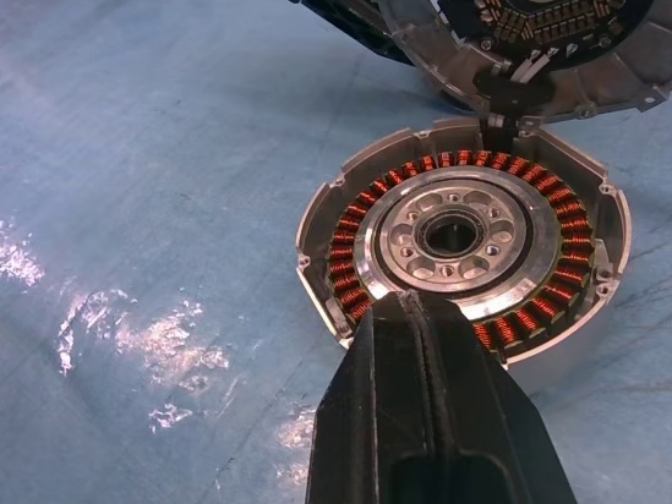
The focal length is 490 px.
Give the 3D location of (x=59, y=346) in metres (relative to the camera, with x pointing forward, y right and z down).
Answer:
(0.203, -0.115, 0.039)

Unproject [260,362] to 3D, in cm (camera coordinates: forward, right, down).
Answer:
(17.3, -2.7, 3.9)

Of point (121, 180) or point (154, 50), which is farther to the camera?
point (154, 50)

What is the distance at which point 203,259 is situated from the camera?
21.2 centimetres

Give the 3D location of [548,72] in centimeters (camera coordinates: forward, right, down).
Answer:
(14.4, 6.5, -5.4)

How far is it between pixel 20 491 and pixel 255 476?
0.086 metres

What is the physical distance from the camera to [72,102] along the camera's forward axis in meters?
0.338

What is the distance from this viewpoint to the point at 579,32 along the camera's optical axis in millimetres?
133

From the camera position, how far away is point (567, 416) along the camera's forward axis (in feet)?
0.444

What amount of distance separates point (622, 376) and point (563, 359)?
31 millimetres

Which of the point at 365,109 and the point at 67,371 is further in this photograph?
the point at 365,109

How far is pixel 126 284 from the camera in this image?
0.706ft

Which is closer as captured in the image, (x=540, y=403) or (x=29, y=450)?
(x=540, y=403)

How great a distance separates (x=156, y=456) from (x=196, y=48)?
277mm

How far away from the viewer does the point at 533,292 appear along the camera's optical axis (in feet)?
0.430

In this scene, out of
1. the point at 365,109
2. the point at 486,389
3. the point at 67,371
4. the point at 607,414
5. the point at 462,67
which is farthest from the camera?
the point at 365,109

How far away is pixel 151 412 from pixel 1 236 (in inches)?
6.32

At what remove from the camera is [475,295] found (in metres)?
0.134

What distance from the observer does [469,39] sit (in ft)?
0.493

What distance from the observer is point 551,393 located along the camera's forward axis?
0.461ft

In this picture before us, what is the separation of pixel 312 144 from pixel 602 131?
0.130 meters

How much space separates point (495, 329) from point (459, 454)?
0.242 feet

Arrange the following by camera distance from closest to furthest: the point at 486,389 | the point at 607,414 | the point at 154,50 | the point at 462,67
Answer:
the point at 486,389, the point at 607,414, the point at 462,67, the point at 154,50
